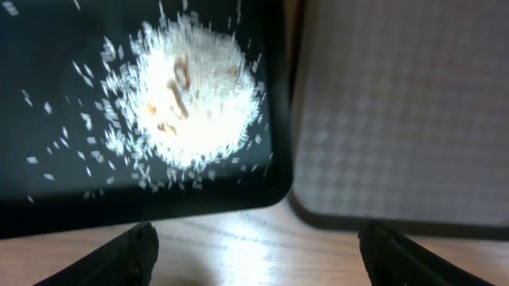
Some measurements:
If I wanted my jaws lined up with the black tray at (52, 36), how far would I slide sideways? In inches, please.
left by 6.4 inches

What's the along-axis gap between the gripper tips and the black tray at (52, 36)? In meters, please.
0.149 meters

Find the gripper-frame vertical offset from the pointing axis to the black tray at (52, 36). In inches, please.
up by 2.4 inches

